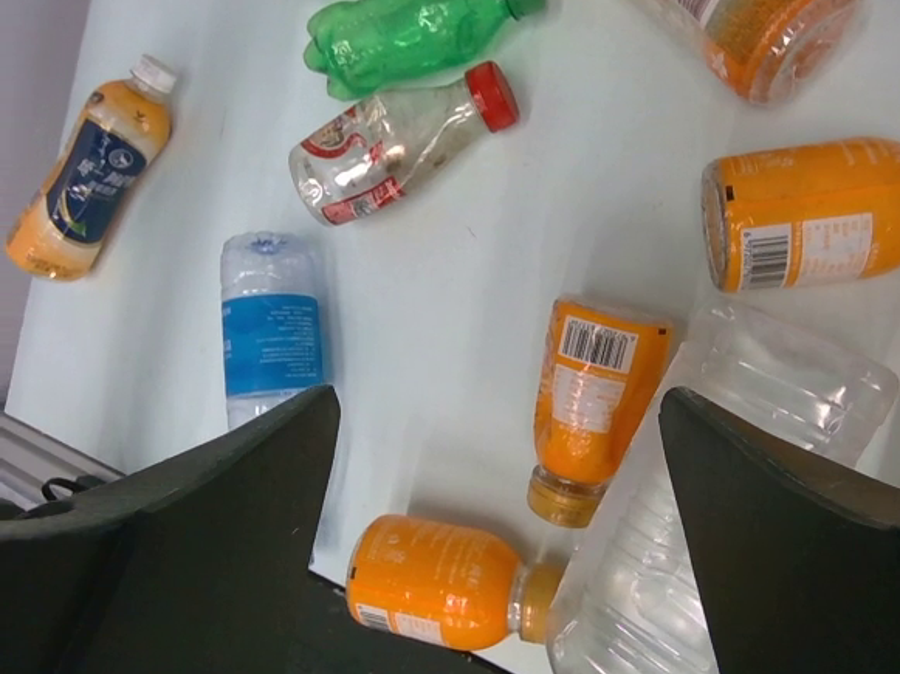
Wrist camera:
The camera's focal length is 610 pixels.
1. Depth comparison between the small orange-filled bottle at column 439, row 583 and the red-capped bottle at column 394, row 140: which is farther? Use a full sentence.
Of the small orange-filled bottle at column 439, row 583 and the red-capped bottle at column 394, row 140, the more distant from the viewpoint is the red-capped bottle.
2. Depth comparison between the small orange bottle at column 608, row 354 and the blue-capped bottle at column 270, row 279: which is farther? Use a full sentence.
Of the small orange bottle at column 608, row 354 and the blue-capped bottle at column 270, row 279, the more distant from the viewpoint is the blue-capped bottle.
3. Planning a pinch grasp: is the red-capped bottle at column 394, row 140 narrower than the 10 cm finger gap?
Yes.
